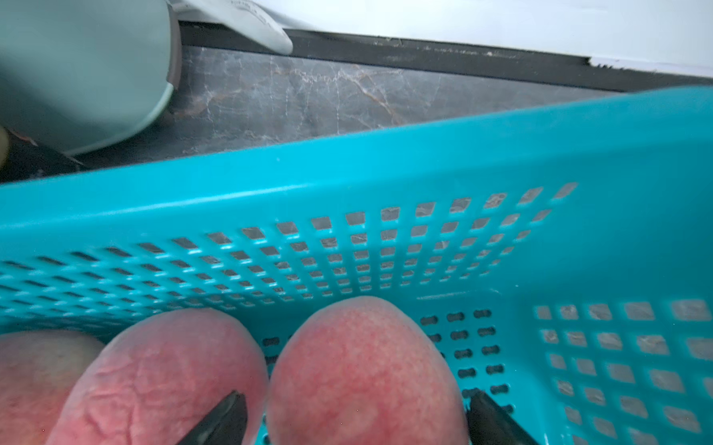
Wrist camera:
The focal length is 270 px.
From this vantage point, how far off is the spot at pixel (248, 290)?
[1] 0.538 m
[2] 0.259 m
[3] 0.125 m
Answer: 3
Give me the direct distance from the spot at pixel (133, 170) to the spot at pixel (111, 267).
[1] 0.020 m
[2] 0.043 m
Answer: 2
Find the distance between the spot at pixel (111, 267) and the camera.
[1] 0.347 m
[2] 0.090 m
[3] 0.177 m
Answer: 2
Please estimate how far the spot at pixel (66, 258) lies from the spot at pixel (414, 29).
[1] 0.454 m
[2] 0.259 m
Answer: 2
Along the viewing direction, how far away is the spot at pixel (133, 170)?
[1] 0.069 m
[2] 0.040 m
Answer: 1
